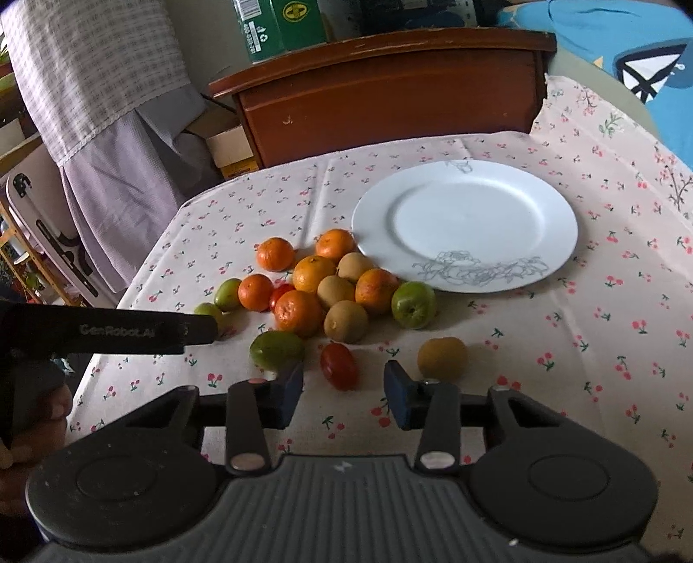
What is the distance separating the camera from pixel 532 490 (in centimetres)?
4.3

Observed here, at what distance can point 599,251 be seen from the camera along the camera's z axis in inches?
8.10

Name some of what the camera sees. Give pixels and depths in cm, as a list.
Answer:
- yellow-brown fruit (442, 357): 16.1 cm
- red tomato (339, 366): 18.1 cm
- green fruit (276, 349): 19.4 cm

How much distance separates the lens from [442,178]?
12.61 inches

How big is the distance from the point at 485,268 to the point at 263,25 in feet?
1.302

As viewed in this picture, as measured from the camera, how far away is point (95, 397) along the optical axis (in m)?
0.218

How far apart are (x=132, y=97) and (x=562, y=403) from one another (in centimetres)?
74.1

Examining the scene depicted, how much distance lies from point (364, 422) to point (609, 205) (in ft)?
1.043

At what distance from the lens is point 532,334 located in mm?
175

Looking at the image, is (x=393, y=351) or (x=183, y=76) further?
(x=183, y=76)

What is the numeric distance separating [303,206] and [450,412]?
31.9 cm

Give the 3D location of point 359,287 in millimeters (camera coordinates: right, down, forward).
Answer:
(11, -3, 212)

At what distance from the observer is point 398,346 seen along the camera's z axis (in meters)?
0.198

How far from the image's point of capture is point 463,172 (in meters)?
0.315

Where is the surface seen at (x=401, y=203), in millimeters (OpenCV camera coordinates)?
(58, -87, 306)

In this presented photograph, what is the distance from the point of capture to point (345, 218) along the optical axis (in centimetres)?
31.6

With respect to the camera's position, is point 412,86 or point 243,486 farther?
point 412,86

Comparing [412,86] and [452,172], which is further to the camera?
[412,86]
